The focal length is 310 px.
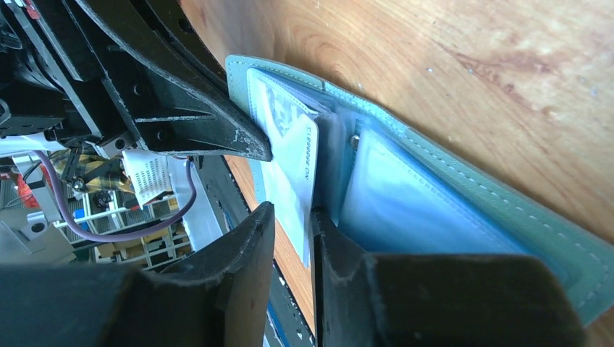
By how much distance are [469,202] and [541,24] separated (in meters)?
0.043

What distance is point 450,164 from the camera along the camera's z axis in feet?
0.281

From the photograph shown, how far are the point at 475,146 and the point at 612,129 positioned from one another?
27 millimetres

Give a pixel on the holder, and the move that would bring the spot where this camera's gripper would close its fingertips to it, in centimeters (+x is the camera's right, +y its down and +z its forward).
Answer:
[470,210], offset (5.0, -0.8, -6.8)

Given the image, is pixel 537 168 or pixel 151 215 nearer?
pixel 537 168

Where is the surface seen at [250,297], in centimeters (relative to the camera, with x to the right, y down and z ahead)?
(-1.6, 3.9, 9.5)

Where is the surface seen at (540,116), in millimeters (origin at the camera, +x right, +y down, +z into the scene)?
(51, -12, 66)

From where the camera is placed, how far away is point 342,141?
0.117m

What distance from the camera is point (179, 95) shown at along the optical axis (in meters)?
0.166

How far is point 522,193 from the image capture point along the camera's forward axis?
73mm

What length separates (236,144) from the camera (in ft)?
0.560

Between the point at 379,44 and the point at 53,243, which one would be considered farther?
the point at 53,243

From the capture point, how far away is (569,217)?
6.6cm

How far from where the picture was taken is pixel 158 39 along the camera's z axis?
15.2 cm

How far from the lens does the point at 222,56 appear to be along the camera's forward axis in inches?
9.65

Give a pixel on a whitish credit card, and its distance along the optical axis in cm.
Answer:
[293, 162], 14.0 cm

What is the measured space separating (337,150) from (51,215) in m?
0.925

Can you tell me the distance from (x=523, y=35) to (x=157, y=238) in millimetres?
5532

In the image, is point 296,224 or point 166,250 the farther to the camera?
point 166,250
